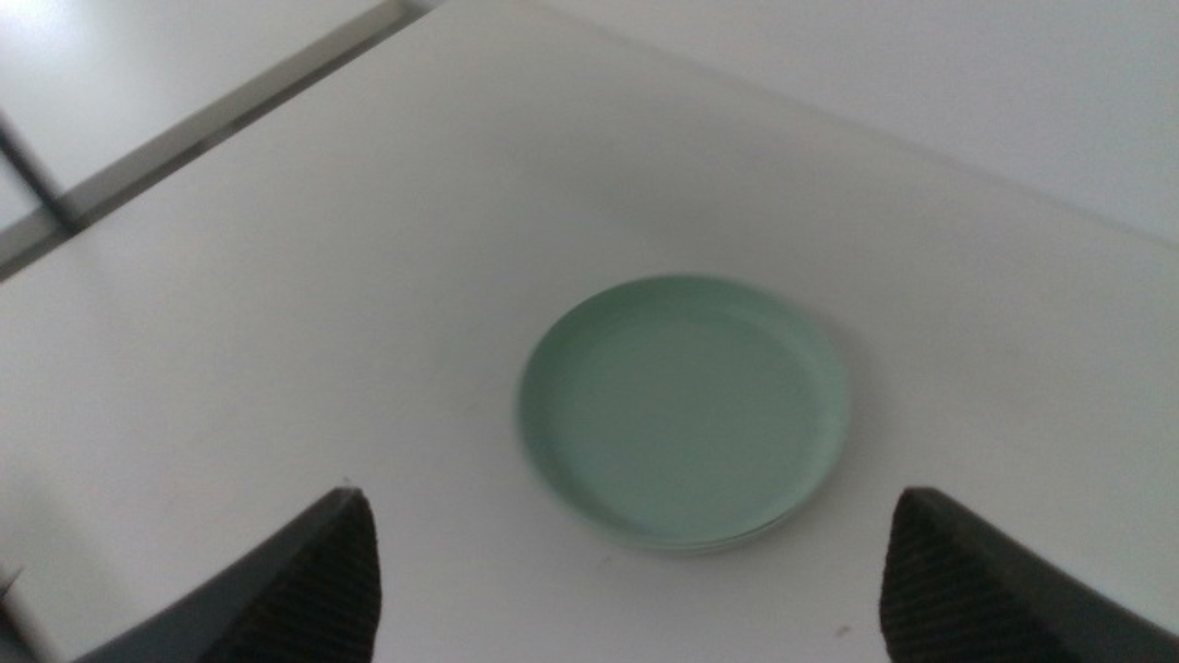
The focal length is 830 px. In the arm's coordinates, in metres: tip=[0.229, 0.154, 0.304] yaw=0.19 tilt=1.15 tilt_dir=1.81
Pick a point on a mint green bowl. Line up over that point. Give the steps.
Mint green bowl: at (686, 409)
Going straight down, the gripper lands: below the picture
Gap right in the picture ≈ 0.021 m
Gap up in the picture ≈ 0.257 m
Picture right, in the arm's axes = (cos(yaw), sin(yaw)) = (cos(0.19), sin(0.19)) = (0.982, 0.189)
Picture up, in the arm's axes = (-sin(yaw), cos(yaw)) = (-0.189, 0.982)
Move = gap right · picture right + gap up · picture up = 0.021 · (0.982, 0.189) + 0.257 · (-0.189, 0.982) = (-0.028, 0.256) m
Target = tip + move = (0.229, 0.154) + (-0.028, 0.256) = (0.201, 0.410) m
Distance to move = √((-0.028)² + 0.256²) = 0.258 m
Already lined up (within 0.02 m)? 0.258 ≥ 0.02, so no
